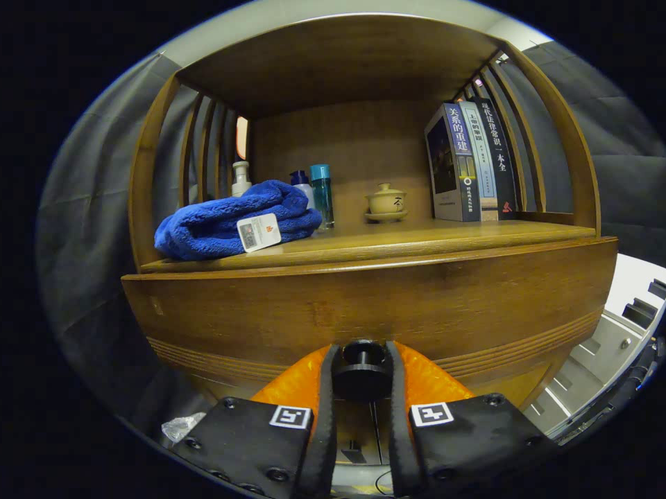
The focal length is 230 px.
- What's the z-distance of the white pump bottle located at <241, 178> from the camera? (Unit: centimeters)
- The depth of the white pump bottle located at <241, 178> is 46.2 cm.
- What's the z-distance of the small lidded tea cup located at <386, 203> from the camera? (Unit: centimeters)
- The depth of the small lidded tea cup located at <386, 203> is 44.4 cm.
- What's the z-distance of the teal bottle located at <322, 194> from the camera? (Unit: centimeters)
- The depth of the teal bottle located at <322, 194> is 45.8 cm.
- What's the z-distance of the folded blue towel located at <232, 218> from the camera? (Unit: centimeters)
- The depth of the folded blue towel located at <232, 218> is 21.5 cm.
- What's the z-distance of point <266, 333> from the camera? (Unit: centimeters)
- The depth of point <266, 333> is 17.8 cm.
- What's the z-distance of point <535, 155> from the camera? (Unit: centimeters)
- The depth of point <535, 155> is 21.0 cm.
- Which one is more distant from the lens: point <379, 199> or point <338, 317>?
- Given point <379, 199> and point <338, 317>, the farther one from the lens is point <379, 199>.
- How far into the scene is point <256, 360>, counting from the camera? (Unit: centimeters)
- The depth of point <256, 360> is 18.5 cm.
